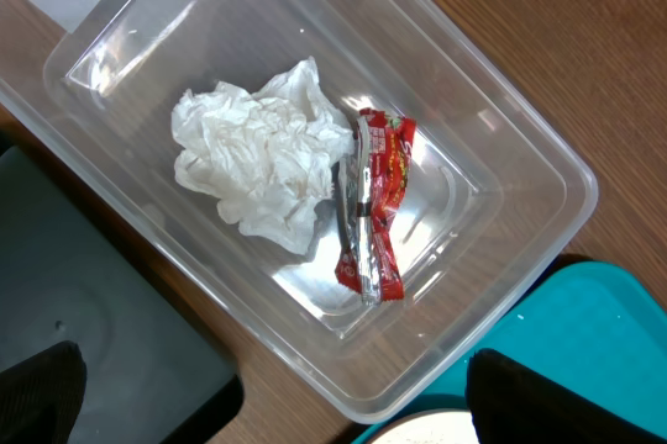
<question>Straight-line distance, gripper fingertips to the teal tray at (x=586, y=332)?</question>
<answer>34.5 centimeters.</answer>
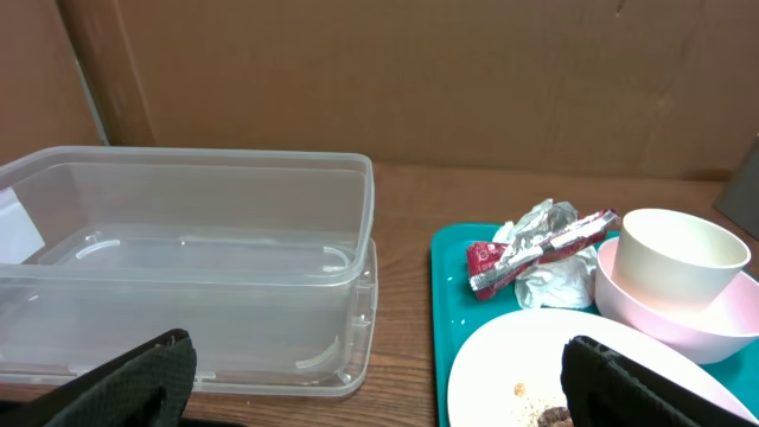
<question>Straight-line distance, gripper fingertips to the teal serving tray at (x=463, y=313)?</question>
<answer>25.1 centimeters.</answer>
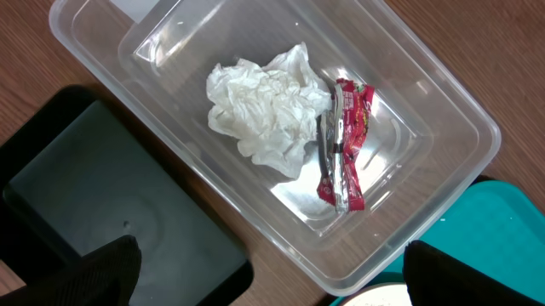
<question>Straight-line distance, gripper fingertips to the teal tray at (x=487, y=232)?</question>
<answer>34.7 centimeters.</answer>
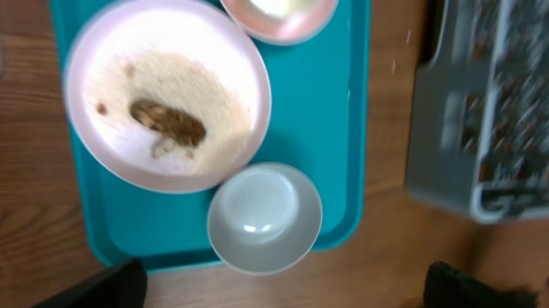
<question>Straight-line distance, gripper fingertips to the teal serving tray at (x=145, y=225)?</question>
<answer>27.4 centimeters.</answer>
